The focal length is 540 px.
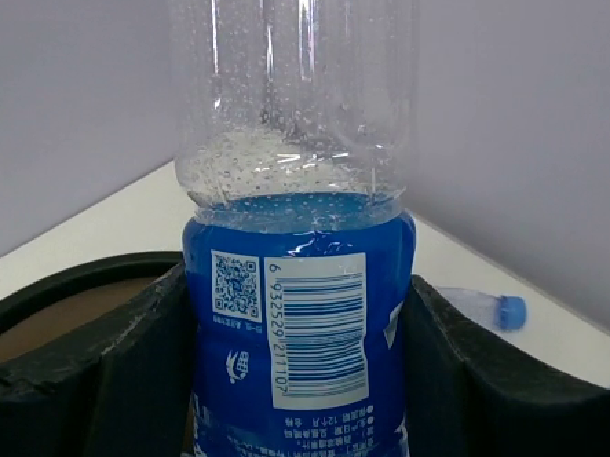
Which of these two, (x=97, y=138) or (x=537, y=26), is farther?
(x=97, y=138)

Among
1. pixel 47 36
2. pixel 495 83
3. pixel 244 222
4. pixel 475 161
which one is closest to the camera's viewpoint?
pixel 244 222

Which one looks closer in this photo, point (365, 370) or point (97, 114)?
point (365, 370)

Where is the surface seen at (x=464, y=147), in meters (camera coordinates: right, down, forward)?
(0.181, -0.091, 0.606)

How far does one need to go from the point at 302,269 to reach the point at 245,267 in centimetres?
1.2

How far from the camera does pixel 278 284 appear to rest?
0.112 m

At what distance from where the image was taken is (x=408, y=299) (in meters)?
0.127

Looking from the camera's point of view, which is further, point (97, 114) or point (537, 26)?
point (97, 114)

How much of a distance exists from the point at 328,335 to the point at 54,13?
472 mm

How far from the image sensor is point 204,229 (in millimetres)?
119

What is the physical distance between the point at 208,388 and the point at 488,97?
20.10 inches

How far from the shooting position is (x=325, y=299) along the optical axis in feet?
0.371

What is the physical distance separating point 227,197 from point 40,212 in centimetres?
51.4

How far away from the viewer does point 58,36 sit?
48.7 cm

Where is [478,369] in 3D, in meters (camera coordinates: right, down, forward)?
(0.026, 0.021, 0.080)

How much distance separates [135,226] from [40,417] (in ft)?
1.848

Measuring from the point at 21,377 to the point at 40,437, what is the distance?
14 mm

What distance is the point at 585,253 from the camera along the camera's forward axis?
1.859 ft

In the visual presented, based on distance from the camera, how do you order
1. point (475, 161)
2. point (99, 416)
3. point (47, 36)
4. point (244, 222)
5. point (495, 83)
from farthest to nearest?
point (475, 161) > point (495, 83) > point (47, 36) > point (244, 222) > point (99, 416)

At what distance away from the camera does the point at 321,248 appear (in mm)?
112

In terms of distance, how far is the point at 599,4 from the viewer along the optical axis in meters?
0.444

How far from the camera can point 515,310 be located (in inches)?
20.49

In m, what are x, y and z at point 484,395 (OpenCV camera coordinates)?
(0.023, 0.022, 0.070)
